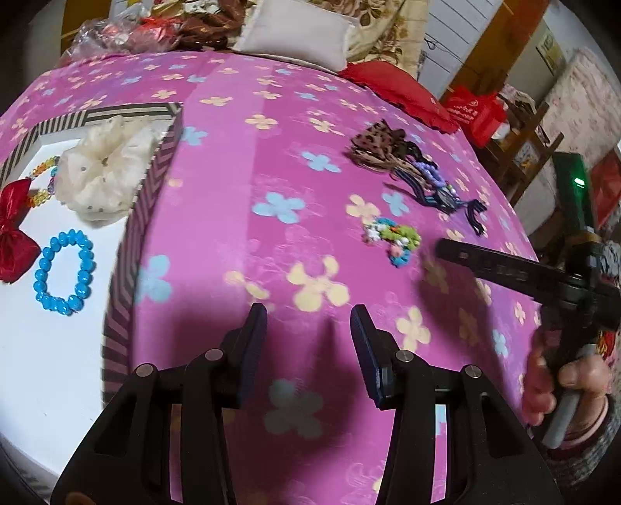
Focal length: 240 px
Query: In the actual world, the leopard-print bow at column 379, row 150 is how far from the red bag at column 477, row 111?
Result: ~113.3 cm
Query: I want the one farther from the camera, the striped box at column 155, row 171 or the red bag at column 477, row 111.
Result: the red bag
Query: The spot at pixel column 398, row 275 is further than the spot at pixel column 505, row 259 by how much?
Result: ~9.1 cm
